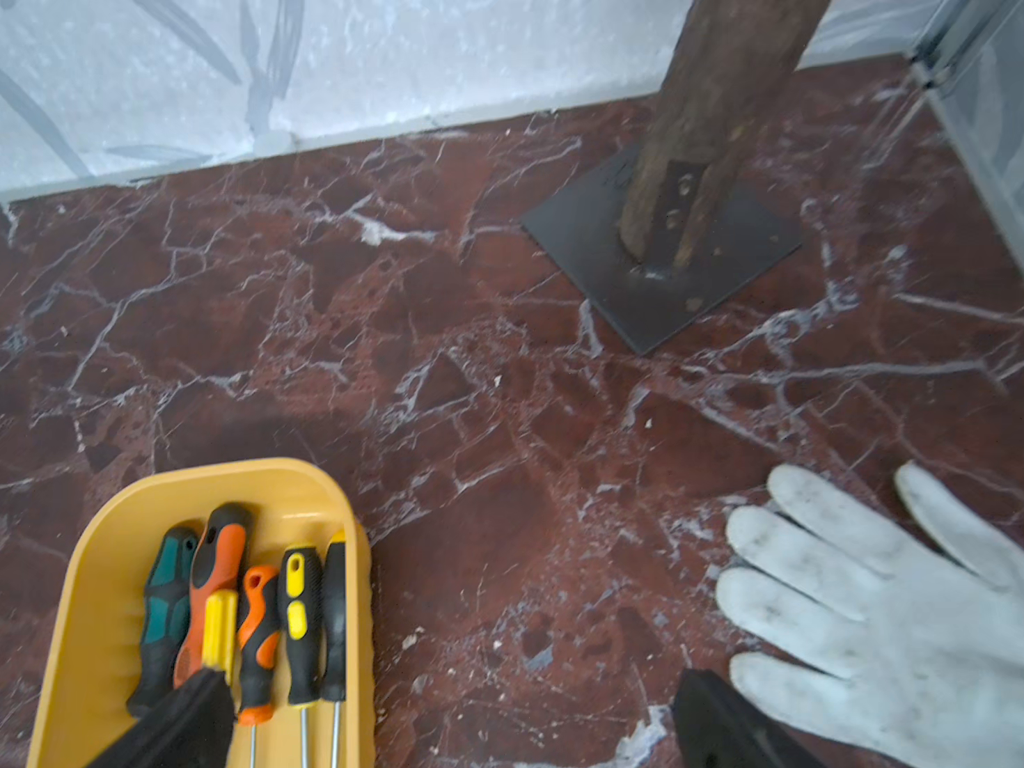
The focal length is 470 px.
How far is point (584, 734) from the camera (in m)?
0.25
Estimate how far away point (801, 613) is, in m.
0.25
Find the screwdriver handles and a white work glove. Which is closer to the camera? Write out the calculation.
Screwdriver handles: pixel (221, 572), depth ≈ 28.1 cm
White work glove: pixel (926, 650), depth ≈ 23.8 cm
Depths: 23.8 < 28.1
Answer: white work glove
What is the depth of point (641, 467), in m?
0.30
